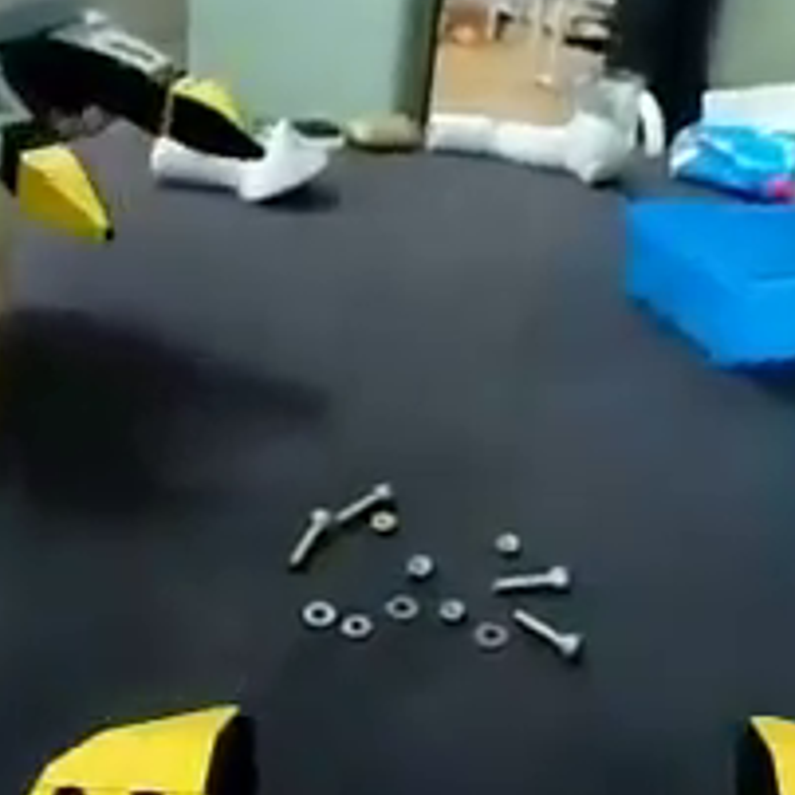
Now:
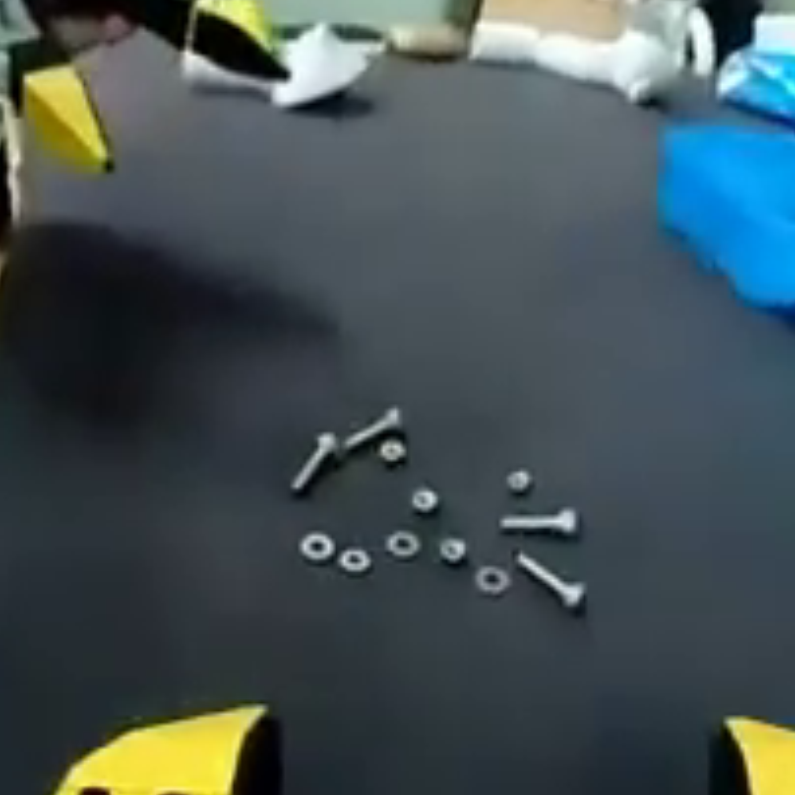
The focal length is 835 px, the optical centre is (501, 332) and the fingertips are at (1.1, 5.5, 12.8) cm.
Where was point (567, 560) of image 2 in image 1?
[562, 613]
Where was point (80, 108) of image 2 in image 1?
[78, 180]
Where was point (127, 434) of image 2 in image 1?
[125, 514]
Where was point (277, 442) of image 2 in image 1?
[272, 518]
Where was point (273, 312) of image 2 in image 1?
[258, 394]
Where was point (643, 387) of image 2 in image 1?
[621, 449]
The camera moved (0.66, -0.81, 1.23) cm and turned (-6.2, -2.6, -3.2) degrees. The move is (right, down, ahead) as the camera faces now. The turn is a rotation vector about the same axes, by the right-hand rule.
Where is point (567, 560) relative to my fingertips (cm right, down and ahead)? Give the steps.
In image 1: (562, 613)
Lens distortion: too large to triangulate
Estimated depth ~ 26.2 cm
Right of the camera ~ 2.1 cm
Down from the camera ~ 7.4 cm
From the fingertips = (right, down, depth) - fingertips = (2.1, 7.4, 26.2) - (1.1, 5.5, 12.8) = (1.0, 1.9, 13.4) cm
Between the fingers? no
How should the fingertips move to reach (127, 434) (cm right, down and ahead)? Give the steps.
In image 1: (125, 514)
Lens distortion: too large to triangulate
Estimated depth ~ 27.1 cm
Right of the camera ~ -13.1 cm
Down from the camera ~ 3.6 cm
From the fingertips = (right, down, depth) - fingertips = (-13.1, 3.6, 27.1) - (1.1, 5.5, 12.8) = (-14.2, -1.9, 14.3) cm
Between the fingers? no
